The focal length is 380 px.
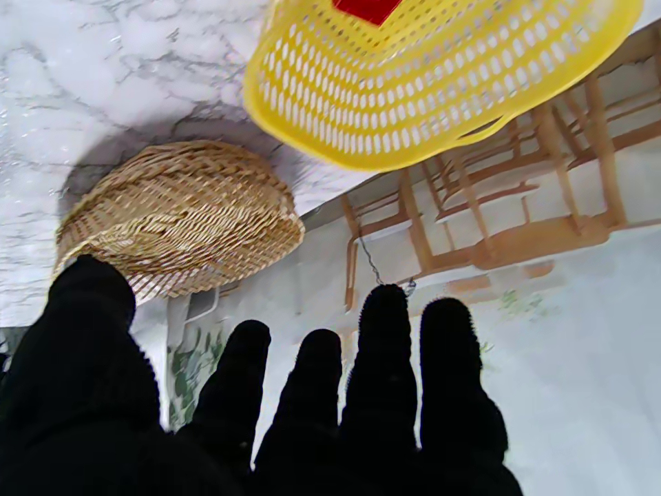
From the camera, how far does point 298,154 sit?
1.223ft

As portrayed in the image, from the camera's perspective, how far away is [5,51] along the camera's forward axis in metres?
0.192

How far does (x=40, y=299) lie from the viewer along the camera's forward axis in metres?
0.638

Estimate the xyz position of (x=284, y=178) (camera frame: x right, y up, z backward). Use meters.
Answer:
(-0.053, 0.076, -0.413)

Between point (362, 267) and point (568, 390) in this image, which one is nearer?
point (568, 390)

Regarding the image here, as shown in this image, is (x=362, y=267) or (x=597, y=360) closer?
(x=597, y=360)

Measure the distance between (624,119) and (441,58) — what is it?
1.593 ft

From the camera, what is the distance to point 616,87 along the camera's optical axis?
23.68 inches

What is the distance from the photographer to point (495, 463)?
9.3 centimetres

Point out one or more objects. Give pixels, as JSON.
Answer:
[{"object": "red block", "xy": [368, 9]}]

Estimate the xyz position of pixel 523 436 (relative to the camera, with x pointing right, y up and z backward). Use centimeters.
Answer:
(26.1, -25.7, -53.7)

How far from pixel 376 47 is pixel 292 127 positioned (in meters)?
0.088

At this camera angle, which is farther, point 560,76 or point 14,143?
point 14,143

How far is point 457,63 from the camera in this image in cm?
26.1

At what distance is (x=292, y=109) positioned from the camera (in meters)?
0.225

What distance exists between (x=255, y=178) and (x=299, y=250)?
559 mm

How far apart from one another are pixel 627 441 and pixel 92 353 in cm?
62.1

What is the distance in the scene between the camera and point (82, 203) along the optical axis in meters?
0.290
